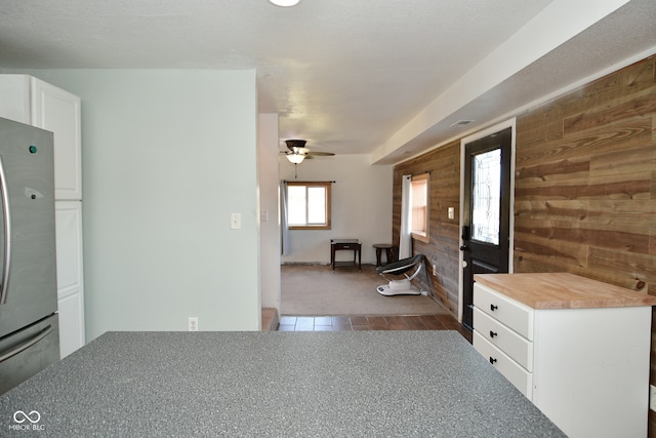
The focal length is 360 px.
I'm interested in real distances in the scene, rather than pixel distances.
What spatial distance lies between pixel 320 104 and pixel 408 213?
10.7 ft

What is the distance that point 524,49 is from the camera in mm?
1872

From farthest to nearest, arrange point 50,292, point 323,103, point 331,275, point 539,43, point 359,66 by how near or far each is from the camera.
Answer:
point 331,275
point 323,103
point 359,66
point 50,292
point 539,43

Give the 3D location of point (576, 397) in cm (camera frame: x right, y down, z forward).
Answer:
(115, 83, 165)

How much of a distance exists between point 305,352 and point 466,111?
2.42 m

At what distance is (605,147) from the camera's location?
1.98 m

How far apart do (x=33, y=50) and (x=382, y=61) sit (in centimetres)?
223

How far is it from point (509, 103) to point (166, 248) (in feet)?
9.03

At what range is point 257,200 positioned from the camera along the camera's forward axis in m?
2.72

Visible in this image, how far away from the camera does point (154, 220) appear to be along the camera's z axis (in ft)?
8.69

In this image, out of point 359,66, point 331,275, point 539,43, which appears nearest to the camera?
point 539,43

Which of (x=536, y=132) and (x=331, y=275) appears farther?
(x=331, y=275)

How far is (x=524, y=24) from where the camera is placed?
1.83 meters

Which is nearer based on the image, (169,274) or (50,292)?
(50,292)

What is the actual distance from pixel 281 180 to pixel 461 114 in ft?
15.9

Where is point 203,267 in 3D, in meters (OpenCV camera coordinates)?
(-0.94, 0.36, 2.67)

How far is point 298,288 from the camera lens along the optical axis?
5.54 metres

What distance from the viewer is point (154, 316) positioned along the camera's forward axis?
8.78 feet

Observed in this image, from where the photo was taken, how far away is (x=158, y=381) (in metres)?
0.93

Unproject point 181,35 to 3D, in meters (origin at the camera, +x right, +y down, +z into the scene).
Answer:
(-0.83, -1.05, 2.03)

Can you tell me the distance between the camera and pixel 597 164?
2.04 metres

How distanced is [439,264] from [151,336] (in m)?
4.11

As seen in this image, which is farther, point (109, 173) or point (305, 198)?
point (305, 198)
